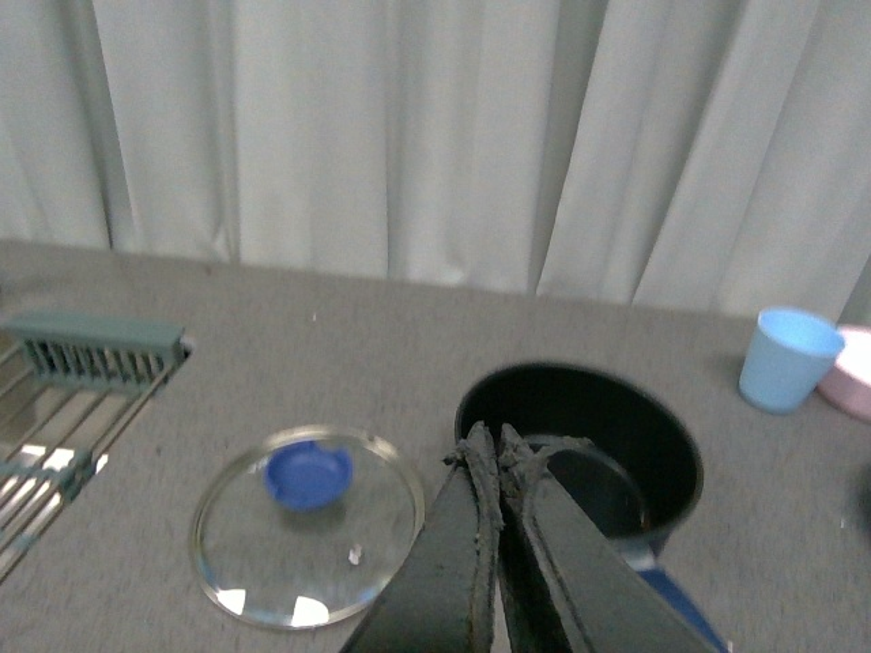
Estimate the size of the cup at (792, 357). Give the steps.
True size ≈ 10.9 cm
Edge pixels: (775, 412), (807, 311)
Size in pixels = √((807 − 775)² + (412 − 311)²) = 106 px
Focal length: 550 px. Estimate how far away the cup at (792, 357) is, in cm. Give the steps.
Depth = focal length × true size / size in pixels = 550 × 10.9 / 106 = 56.6 cm
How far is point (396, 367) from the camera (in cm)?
56.9
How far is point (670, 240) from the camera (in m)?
0.642
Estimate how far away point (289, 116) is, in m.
0.619
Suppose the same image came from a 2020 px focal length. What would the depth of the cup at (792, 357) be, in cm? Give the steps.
Depth = focal length × true size / size in pixels = 2020 × 10.9 / 106 = 207.7 cm
